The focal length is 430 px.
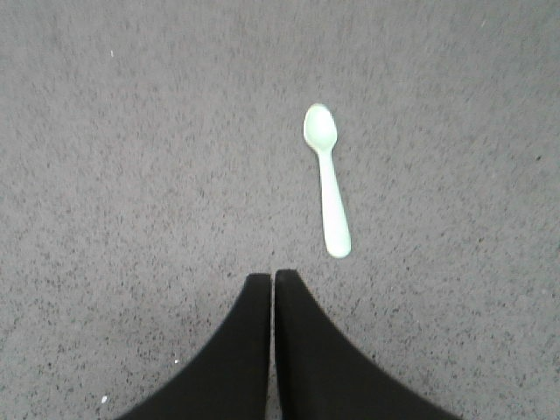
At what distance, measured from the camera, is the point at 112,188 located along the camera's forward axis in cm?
39.3

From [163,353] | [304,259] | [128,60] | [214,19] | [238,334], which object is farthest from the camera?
[214,19]

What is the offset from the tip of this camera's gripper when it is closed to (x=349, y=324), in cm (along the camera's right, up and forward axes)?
(6.2, -7.5, 22.3)

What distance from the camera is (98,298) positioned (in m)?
0.346

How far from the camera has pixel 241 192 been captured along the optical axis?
396mm

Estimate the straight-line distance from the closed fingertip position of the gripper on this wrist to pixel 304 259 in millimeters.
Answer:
251

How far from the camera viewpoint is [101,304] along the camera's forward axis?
1.128ft

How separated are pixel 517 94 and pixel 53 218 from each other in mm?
477

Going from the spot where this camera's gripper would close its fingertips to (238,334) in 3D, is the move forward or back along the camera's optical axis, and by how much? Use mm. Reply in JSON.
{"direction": "back", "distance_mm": 36}

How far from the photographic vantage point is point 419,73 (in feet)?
1.566

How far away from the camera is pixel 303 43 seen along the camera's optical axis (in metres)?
0.493

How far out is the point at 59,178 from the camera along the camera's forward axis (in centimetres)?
39.7

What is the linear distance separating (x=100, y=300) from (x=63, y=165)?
13.6 cm

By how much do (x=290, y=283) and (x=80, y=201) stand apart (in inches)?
12.91

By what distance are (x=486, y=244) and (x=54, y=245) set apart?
369mm

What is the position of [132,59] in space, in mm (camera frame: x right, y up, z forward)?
(-149, 144, 471)

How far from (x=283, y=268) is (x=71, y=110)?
26.4 centimetres

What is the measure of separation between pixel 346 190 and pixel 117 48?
29.4 cm

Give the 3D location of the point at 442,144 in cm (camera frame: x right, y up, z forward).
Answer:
(17.0, 4.6, 43.2)

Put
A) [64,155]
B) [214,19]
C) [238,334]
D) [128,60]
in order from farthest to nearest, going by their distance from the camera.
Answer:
[214,19]
[128,60]
[64,155]
[238,334]

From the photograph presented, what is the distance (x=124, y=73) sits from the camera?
1.512 feet

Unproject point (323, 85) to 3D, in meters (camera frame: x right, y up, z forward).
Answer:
(0.057, 0.114, 0.464)

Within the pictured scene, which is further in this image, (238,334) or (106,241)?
(106,241)

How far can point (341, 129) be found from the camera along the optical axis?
0.436m

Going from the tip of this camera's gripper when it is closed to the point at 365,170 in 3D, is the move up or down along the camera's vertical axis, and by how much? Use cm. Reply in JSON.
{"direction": "up", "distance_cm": 5.1}

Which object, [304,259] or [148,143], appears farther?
[148,143]

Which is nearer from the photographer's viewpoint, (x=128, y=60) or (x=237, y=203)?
(x=237, y=203)
